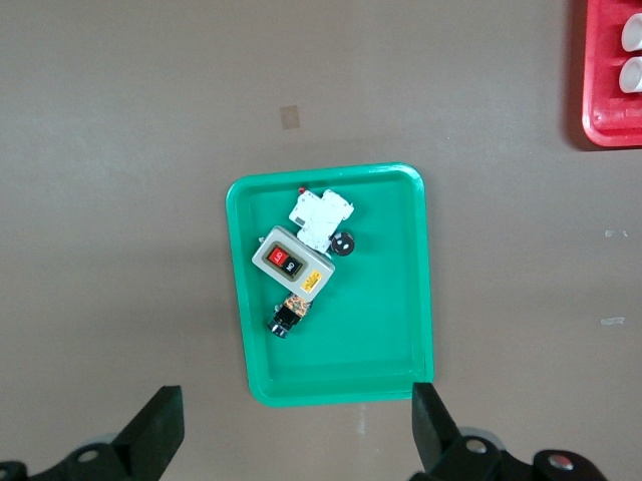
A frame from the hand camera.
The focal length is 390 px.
The estimated depth of the surface at (407,80) from the camera is 0.511 metres.
The surface at (339,86) is at a depth of 0.515 metres.
In camera coordinates, the surface at (276,24) has a depth of 0.506 metres.
